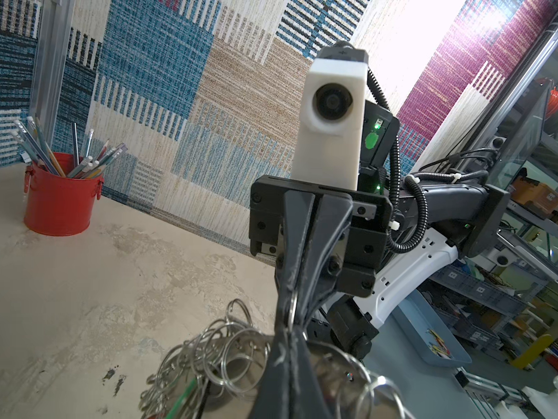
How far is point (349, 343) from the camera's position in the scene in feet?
1.37

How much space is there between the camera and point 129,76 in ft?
1.83

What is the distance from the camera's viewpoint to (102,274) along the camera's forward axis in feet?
1.40

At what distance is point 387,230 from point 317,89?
4.10 inches

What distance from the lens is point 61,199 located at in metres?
0.42

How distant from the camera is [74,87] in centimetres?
56.3

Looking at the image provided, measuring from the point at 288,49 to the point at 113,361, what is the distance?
2.073 feet

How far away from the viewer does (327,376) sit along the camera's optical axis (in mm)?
83

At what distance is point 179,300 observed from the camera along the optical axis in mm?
458

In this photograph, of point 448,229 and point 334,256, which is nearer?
point 334,256

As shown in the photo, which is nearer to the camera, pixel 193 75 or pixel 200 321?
pixel 200 321

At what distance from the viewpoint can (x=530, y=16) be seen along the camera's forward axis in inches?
21.02

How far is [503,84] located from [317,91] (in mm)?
778

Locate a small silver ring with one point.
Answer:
(293, 308)

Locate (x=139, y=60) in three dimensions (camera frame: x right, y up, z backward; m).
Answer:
(-0.321, 0.322, -0.544)

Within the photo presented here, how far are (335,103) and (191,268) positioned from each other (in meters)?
0.50

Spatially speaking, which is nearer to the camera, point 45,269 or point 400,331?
point 45,269

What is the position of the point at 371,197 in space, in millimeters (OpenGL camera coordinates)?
(67, 9, -168)
